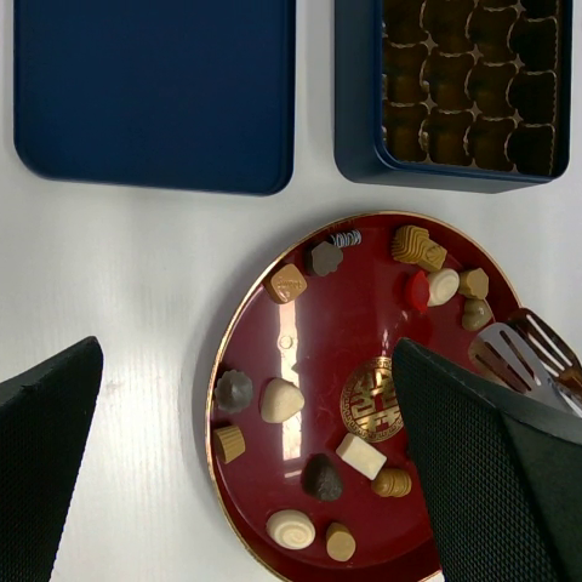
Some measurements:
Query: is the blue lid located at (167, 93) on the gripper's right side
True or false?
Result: False
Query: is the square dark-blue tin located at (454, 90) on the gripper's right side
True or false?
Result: True
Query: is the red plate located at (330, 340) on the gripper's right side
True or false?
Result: True
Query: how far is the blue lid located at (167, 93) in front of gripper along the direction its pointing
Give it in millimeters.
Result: 235mm
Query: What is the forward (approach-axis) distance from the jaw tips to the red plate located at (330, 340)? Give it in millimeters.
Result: 128mm
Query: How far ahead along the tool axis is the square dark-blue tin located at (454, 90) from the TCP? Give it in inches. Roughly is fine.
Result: 10in
